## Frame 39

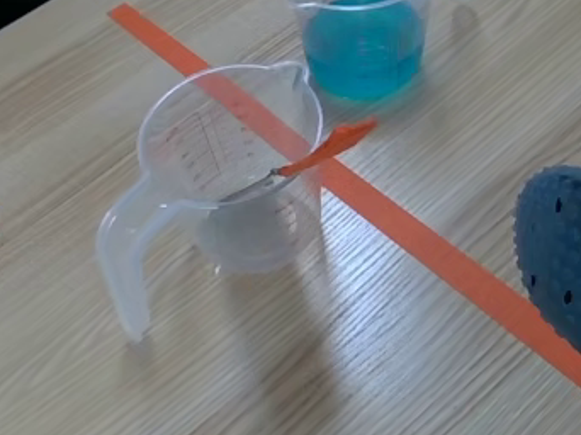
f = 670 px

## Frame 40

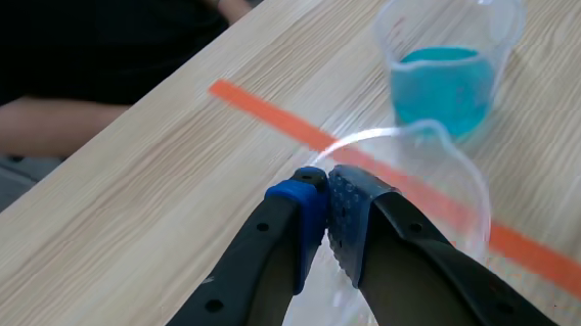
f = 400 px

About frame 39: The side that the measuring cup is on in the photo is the left.
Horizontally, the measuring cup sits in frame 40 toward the right.
